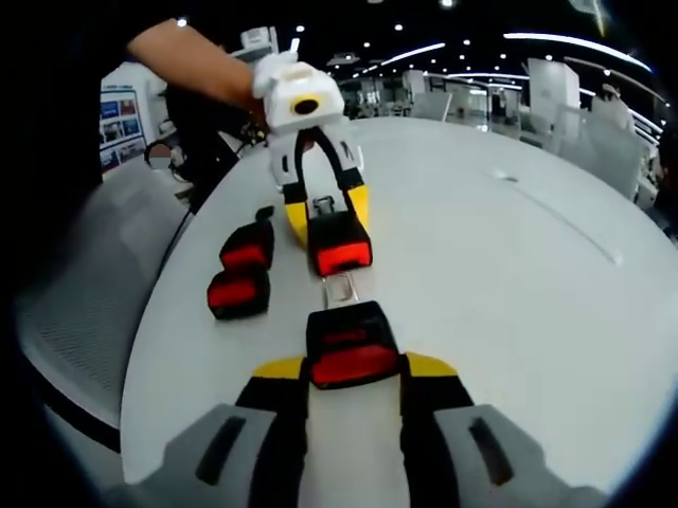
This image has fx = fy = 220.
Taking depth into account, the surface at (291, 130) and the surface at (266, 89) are 5.2 cm apart.
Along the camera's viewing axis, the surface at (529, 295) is 14.0 cm out.
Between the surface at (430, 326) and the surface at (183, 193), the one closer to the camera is the surface at (430, 326).
